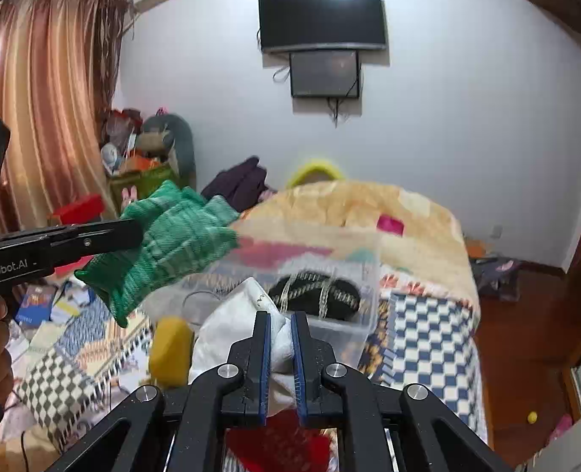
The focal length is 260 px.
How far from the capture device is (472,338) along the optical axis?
0.265m

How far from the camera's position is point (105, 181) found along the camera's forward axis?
150.2cm

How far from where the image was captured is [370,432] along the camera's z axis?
0.047 metres

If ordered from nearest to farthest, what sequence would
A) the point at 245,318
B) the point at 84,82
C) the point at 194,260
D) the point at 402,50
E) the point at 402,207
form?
the point at 245,318
the point at 194,260
the point at 402,207
the point at 402,50
the point at 84,82

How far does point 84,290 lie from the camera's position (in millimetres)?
687

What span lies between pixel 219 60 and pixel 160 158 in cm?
81.0

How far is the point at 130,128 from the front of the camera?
5.308 ft

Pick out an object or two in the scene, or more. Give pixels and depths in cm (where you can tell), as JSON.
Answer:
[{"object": "orange blanket", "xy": [348, 208], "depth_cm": 81.7}, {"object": "patterned sheet", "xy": [419, 326], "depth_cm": 26.8}, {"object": "clear plastic box", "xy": [327, 281]}, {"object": "white cloth", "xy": [236, 314], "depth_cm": 13.3}, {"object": "TV", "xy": [322, 18]}, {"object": "red cloth", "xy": [284, 459]}]

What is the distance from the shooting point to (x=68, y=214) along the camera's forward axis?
0.837 m

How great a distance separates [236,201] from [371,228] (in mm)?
487

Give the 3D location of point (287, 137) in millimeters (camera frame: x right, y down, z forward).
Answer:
(-14, -620, 1585)

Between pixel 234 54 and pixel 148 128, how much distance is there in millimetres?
835

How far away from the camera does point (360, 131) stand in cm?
144.0

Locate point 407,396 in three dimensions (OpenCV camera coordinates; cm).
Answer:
(3.4, 4.4, 5.9)

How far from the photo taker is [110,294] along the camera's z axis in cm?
13.9

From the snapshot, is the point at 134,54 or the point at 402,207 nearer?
the point at 402,207

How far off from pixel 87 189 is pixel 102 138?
48.3 cm

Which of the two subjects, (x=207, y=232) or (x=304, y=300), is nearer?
(x=207, y=232)
